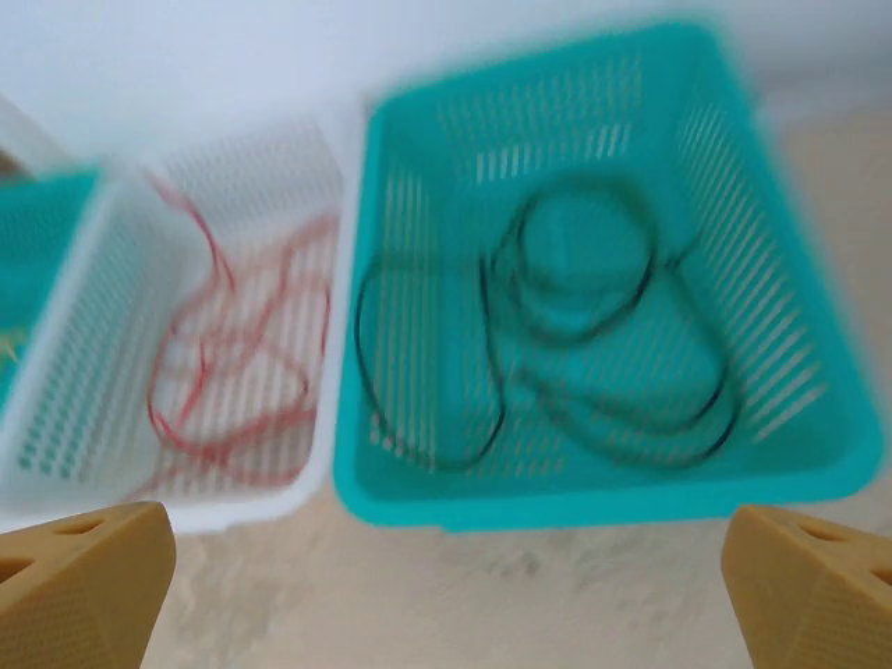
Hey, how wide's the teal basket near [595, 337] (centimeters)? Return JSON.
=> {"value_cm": 25.5}
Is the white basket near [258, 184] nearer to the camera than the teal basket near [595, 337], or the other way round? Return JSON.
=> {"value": "teal basket"}
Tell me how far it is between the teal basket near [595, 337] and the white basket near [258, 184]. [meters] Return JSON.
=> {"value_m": 0.347}
